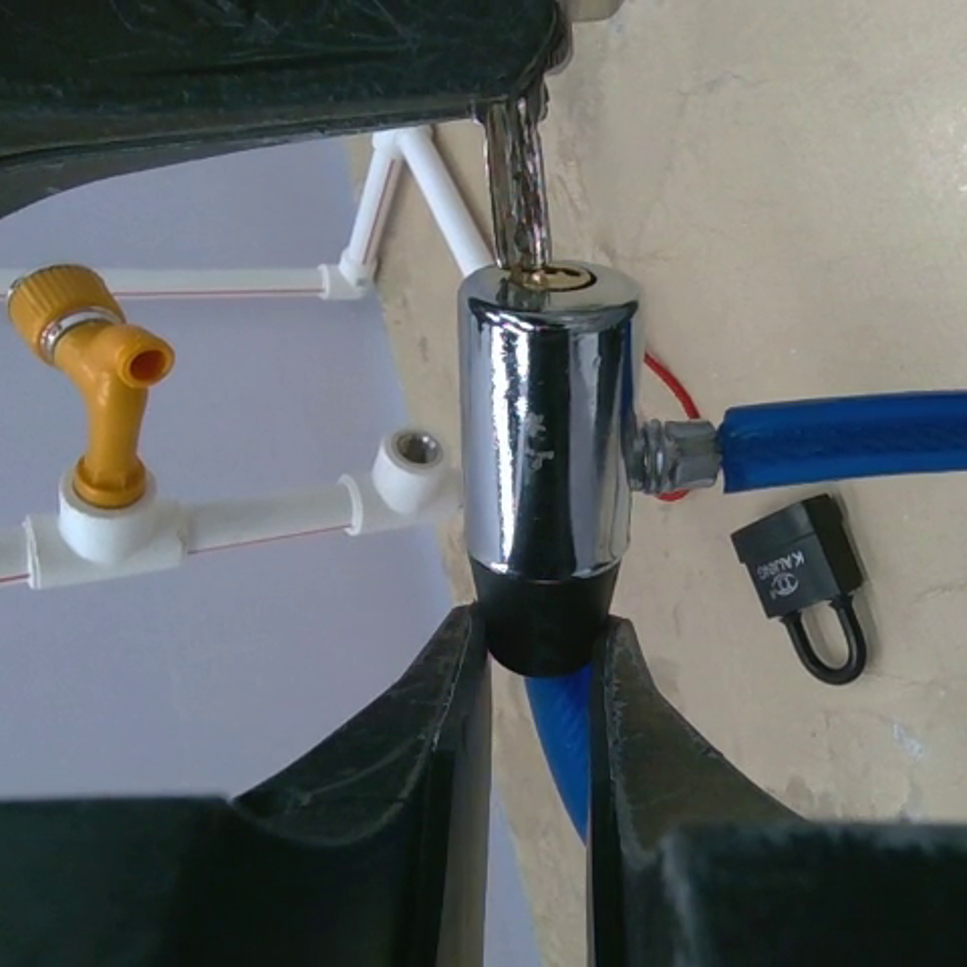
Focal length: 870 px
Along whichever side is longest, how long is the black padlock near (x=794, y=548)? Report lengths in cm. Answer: Best guess, 8.6 cm.
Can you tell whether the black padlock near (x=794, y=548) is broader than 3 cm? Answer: yes
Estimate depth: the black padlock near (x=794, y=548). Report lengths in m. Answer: 0.412 m.
